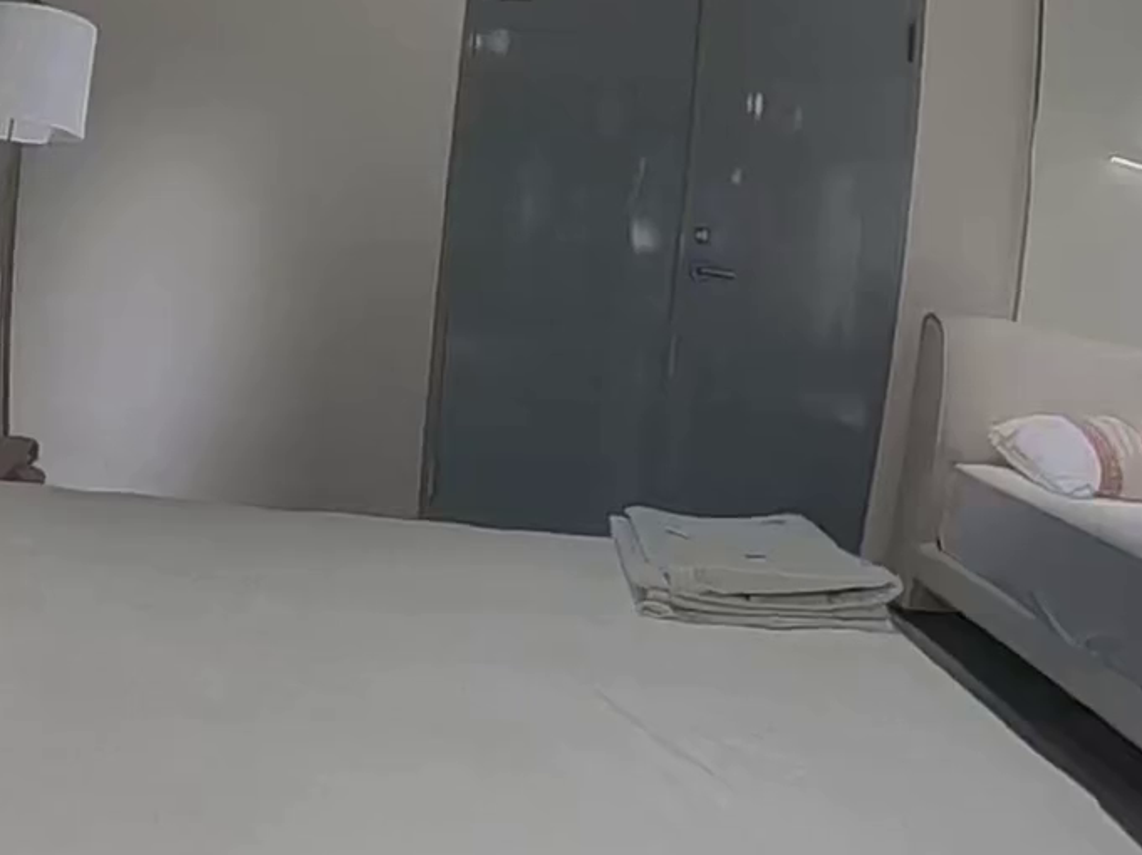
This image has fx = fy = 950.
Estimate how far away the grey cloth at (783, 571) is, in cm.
111.0
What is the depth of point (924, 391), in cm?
279.9
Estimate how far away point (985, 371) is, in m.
2.68
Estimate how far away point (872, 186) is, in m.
2.76
